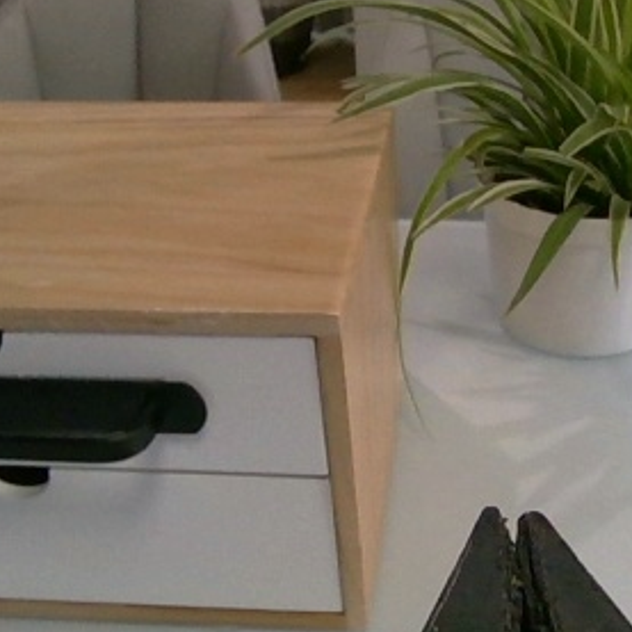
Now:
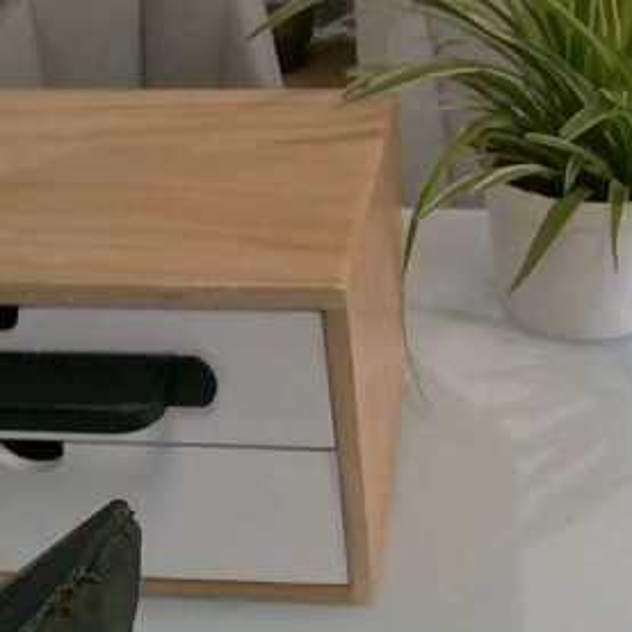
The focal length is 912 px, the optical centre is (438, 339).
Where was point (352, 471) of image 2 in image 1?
[346, 498]
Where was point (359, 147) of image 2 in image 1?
[355, 163]
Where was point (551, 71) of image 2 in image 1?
[550, 85]
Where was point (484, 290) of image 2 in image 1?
[483, 305]
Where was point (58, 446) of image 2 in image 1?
[44, 471]
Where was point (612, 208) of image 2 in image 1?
[613, 224]
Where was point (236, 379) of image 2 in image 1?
[226, 406]
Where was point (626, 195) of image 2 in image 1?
[627, 210]
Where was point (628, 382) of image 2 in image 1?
[629, 400]
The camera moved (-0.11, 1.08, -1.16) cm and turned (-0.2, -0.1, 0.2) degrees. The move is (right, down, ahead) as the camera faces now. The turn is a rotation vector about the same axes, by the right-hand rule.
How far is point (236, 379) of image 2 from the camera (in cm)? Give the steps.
Same point in image 1: (226, 406)
Lens distortion: small
With the camera's turn undone = (226, 406) rotated by (0.2, 0.1, -0.2) degrees = (228, 404)
Shift in y = 404 - 379 = 25 px
Pixels from centre = 404 - 339 = 65 px
Depth = (focal length * move down - pixels from centre * move ahead) / shift = (912 * 1.08 - 65 * (-1.16)) / 25 = (984.96 - (-75.4)) / 25 = 1060.36 / 25 = 42.4 cm
